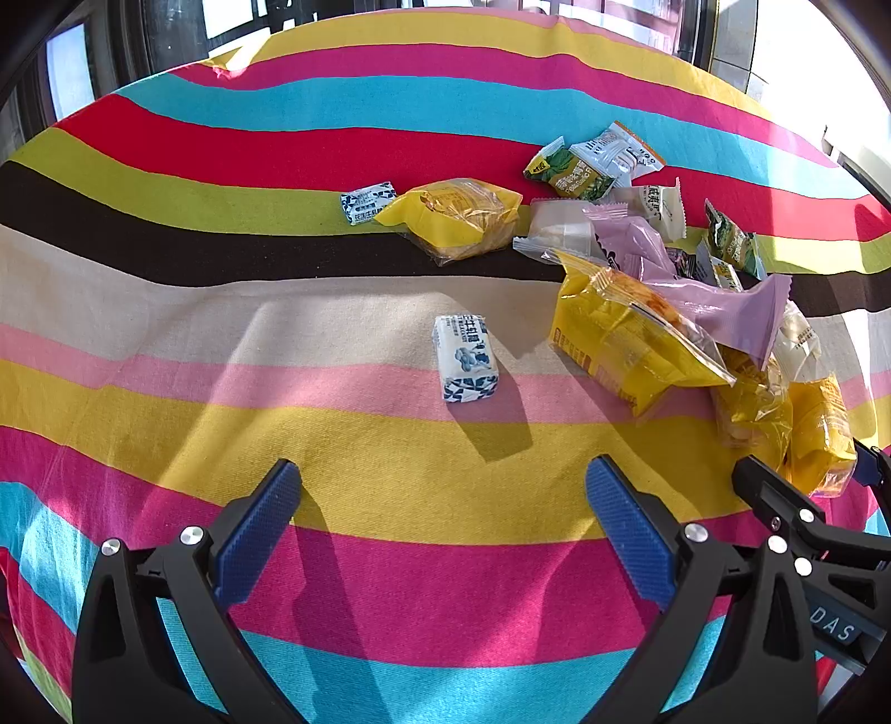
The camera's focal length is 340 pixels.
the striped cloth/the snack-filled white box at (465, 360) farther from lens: The snack-filled white box
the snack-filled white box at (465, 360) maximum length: 3.4 centimetres
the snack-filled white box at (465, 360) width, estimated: 2.0 centimetres
